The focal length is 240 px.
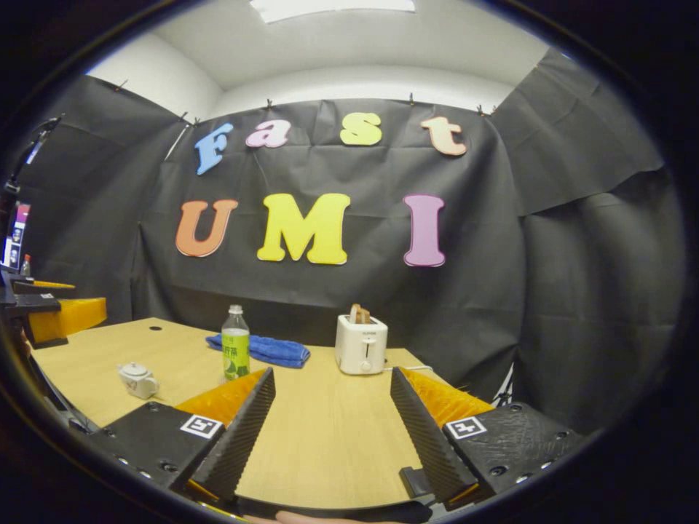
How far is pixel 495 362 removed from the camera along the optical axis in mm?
675

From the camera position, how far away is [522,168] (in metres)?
0.684

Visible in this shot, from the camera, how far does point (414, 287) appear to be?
818mm

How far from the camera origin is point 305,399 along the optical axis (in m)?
0.423

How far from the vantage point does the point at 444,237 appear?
0.809m

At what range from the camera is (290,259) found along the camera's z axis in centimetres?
88.6

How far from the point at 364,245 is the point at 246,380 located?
767 mm

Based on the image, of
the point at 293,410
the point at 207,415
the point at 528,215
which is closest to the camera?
the point at 207,415

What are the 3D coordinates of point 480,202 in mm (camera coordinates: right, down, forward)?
(526, -271, 806)

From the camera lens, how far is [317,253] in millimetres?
877

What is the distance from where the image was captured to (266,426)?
0.962ft

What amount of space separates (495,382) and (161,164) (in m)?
2.226

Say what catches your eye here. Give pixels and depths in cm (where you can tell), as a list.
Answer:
- teapot [137,380]
- bottle [235,343]: 43.7 cm

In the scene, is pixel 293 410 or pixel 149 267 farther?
pixel 149 267

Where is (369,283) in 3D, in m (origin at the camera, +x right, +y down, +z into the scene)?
(0.072, 0.087, 0.835)

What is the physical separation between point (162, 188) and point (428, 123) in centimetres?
155.4

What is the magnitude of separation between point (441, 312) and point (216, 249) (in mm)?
976

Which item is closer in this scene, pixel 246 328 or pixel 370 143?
pixel 246 328
